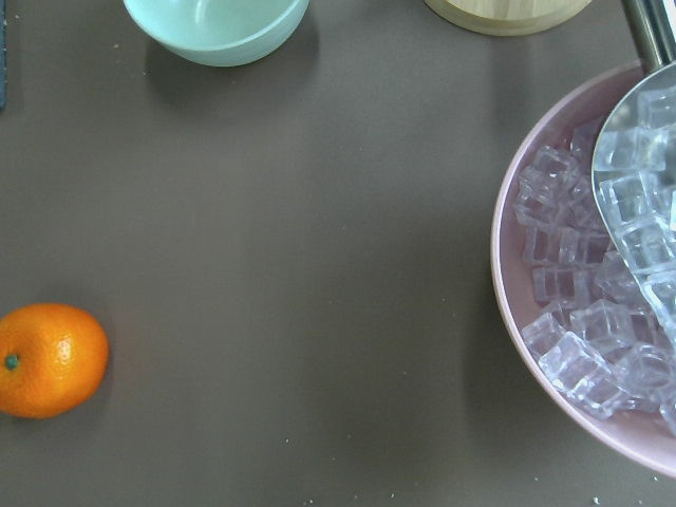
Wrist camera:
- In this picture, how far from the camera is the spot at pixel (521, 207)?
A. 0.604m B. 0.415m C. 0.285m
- C. 0.285m
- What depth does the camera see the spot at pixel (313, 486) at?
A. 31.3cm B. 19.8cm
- A. 31.3cm
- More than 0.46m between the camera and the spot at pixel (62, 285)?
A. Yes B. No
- B. No
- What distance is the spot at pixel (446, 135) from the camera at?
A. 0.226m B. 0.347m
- B. 0.347m
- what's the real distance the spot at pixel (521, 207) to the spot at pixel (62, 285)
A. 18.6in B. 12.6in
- B. 12.6in
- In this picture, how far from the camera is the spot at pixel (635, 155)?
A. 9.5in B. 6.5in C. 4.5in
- A. 9.5in
